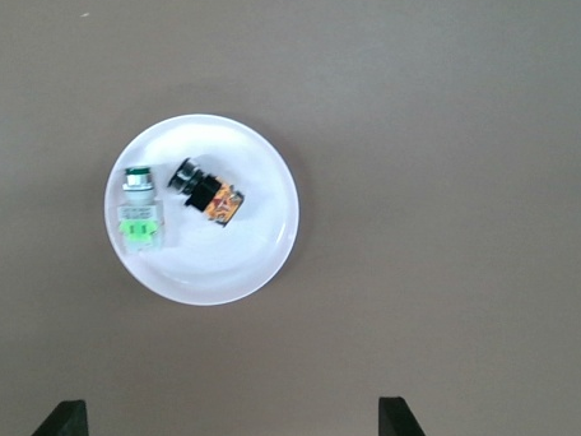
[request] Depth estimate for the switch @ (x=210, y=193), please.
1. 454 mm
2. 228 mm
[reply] 1
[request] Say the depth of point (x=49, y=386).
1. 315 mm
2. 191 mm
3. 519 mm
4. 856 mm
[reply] 3
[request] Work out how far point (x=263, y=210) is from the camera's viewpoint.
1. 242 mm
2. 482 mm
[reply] 2
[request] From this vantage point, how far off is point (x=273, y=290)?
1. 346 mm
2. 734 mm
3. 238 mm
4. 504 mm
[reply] 4
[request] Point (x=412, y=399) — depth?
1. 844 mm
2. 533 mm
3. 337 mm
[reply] 2
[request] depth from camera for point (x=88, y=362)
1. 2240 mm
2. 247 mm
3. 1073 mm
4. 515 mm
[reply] 4
